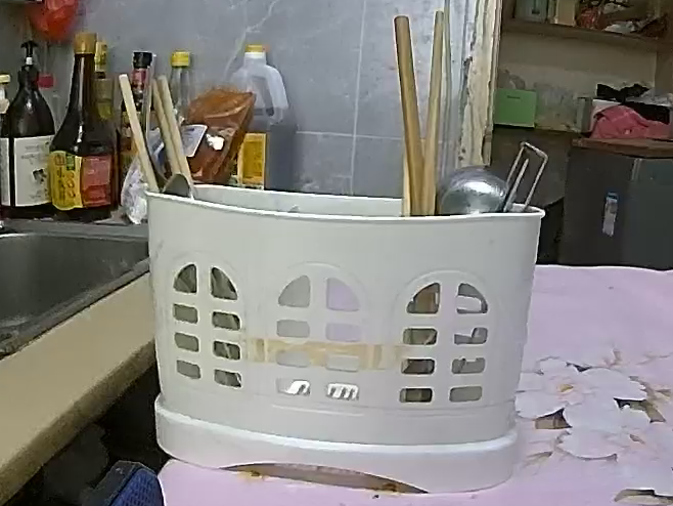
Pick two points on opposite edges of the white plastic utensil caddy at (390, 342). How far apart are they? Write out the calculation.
Physical size ~ 17.4 cm
Edges: (157, 326), (522, 352)
Size in the image = sqrt((522 - 157)**2 + (352 - 326)**2) = 366 px
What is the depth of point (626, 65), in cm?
214.4
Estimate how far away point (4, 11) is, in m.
0.774
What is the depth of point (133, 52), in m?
0.895
